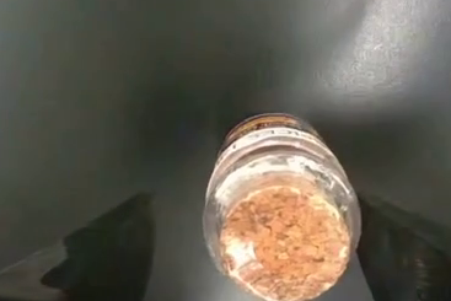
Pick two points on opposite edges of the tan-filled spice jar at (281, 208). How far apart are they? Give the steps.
Physical size ≈ 3.9 cm
Opposite edges: (209, 185), (358, 234)
Apparent size = √((358 − 209)² + (234 − 185)²) = 157 px
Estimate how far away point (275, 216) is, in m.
0.088
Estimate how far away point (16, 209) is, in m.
0.162
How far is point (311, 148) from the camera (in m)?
0.108
